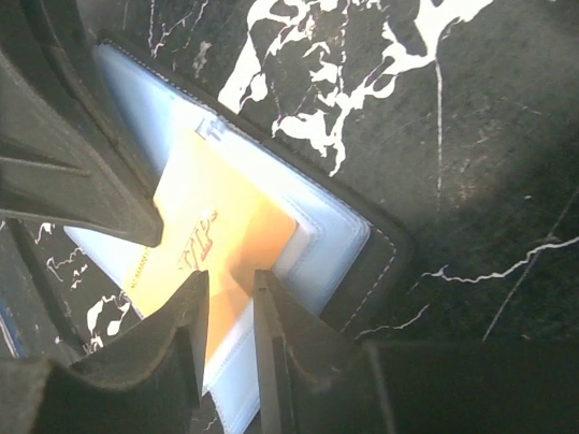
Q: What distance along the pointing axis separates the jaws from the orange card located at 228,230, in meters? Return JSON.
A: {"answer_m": 0.016}
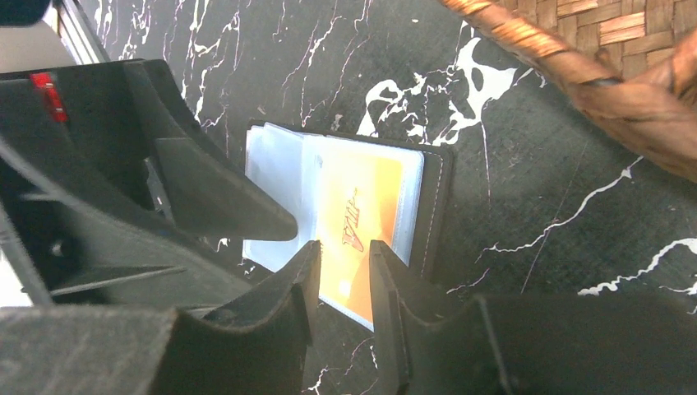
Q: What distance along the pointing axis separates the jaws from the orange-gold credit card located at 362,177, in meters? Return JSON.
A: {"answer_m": 0.046}
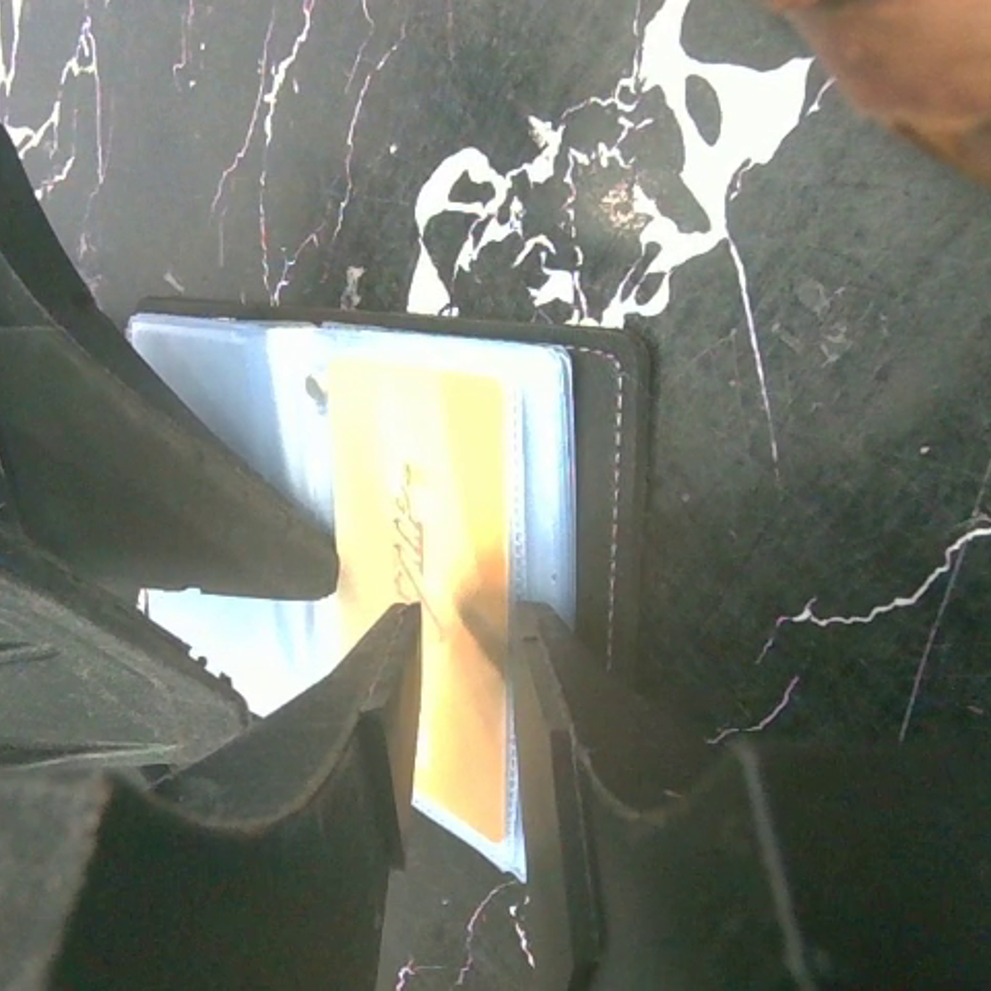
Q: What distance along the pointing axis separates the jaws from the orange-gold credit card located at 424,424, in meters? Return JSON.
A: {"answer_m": 0.032}
